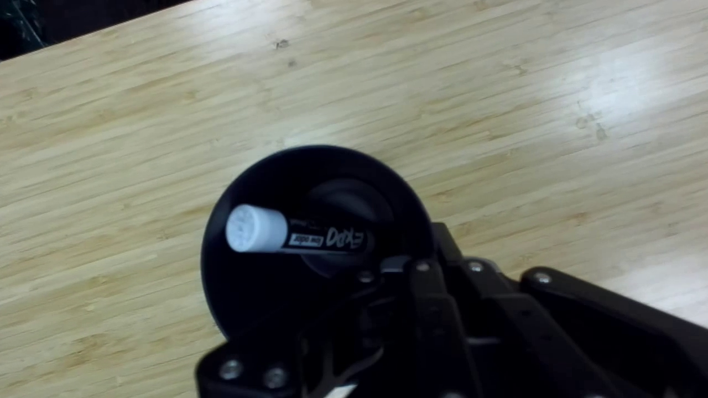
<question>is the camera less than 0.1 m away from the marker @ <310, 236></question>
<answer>no</answer>
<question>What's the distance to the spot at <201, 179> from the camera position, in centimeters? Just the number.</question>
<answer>27.0</answer>
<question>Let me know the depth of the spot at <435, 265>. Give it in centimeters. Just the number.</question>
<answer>12.9</answer>
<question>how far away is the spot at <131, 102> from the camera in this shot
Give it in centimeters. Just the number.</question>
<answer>26.7</answer>
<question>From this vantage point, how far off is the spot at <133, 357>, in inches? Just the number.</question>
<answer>10.9</answer>
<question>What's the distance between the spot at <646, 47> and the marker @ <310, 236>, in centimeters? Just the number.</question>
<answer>25.0</answer>
